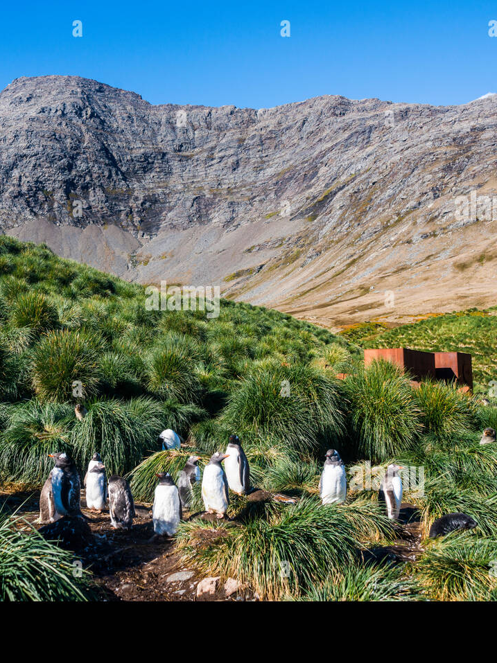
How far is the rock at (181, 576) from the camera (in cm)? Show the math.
Edges: (164, 579), (194, 573)
Actual size ~ 28.9 cm
Size in the image = sqrt((194 - 164)**2 + (579 - 573)**2) = 31 px
Focal length ~ 460 px
Depth = focal length * actual size / size in the image = 460 * 28.9 / 31 = 428.8 cm
